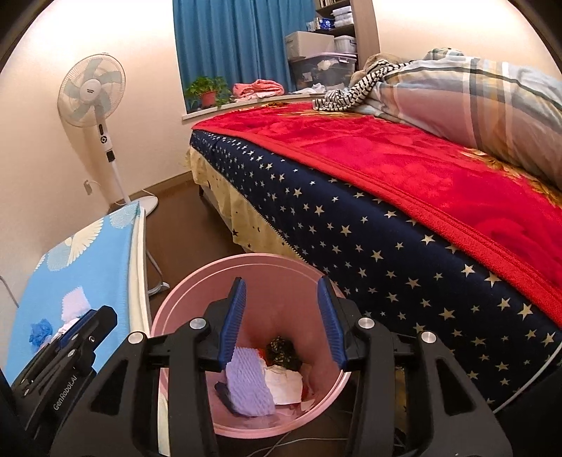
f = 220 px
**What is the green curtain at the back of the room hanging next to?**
The curtain is blue; it's next to some shelves.

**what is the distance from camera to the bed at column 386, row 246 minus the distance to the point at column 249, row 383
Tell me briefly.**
Estimated -0.149m.

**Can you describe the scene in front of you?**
I'm in a bedroom, with my gripper over a round tub on the floor that has some crumpled scraps in it. To the right is a bed with a bright cover and a checked pillow or blanket, and to the left is a cloth-covered table. A standing fan, a curtain and a potted plant are further back.

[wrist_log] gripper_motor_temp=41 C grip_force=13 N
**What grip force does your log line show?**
The log line shows a grip force of 13 N.

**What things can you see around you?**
Tub with scraps, bed, table, fan, potted plant, curtain, storage boxes, shelves

